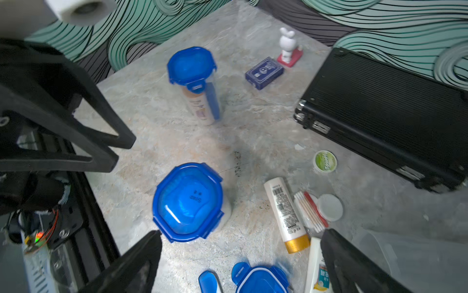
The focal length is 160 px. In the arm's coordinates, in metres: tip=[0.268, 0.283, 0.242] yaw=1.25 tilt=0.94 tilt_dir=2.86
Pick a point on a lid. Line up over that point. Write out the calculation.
Lid: pixel (187, 202)
Spot straight below the gripper: (246, 237)
Gap right in the image ≈ -0.068 m
Gap up in the image ≈ 0.035 m
Image right, in the arm's axes = (cos(yaw), sin(yaw)) = (cos(1.25), sin(1.25)) = (0.315, 0.949)
Image up, in the arm's axes = (-sin(yaw), cos(yaw)) = (-0.949, 0.315)
Move = gap right × image right + gap up × image up = -0.068 × (0.315, 0.949) + 0.035 × (-0.949, 0.315) = (-0.055, -0.054) m
New position = tip + move = (0.268, 0.283) + (-0.055, -0.054) = (0.213, 0.229) m
Distance to move = √((-0.055)² + (-0.054)²) = 0.077 m
Already lined up (within 0.02 m)? 0.077 ≥ 0.02, so no
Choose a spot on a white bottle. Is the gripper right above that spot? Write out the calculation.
White bottle: pixel (317, 281)
Spot straight below the gripper: (246, 237)
Gap right in the image ≈ 0.119 m
Gap up in the image ≈ -0.060 m
Image right, in the arm's axes = (cos(yaw), sin(yaw)) = (cos(1.25), sin(1.25)) = (0.315, 0.949)
Image up, in the arm's axes = (-sin(yaw), cos(yaw)) = (-0.949, 0.315)
Move = gap right × image right + gap up × image up = 0.119 × (0.315, 0.949) + (-0.060) × (-0.949, 0.315) = (0.094, 0.094) m
New position = tip + move = (0.268, 0.283) + (0.094, 0.094) = (0.362, 0.377) m
Distance to move = √(0.094² + 0.094²) = 0.133 m
Lined up (within 0.02 m)? 0.133 ≥ 0.02, so no
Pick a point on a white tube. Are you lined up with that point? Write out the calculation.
White tube: pixel (295, 237)
Spot straight below the gripper: (246, 237)
Gap right in the image ≈ 0.085 m
Gap up in the image ≈ 0.002 m
Image right, in the arm's axes = (cos(yaw), sin(yaw)) = (cos(1.25), sin(1.25)) = (0.315, 0.949)
Image up, in the arm's axes = (-sin(yaw), cos(yaw)) = (-0.949, 0.315)
Move = gap right × image right + gap up × image up = 0.085 × (0.315, 0.949) + 0.002 × (-0.949, 0.315) = (0.025, 0.081) m
New position = tip + move = (0.268, 0.283) + (0.025, 0.081) = (0.293, 0.364) m
Distance to move = √(0.025² + 0.081²) = 0.085 m
Lined up (within 0.02 m)? 0.085 ≥ 0.02, so no
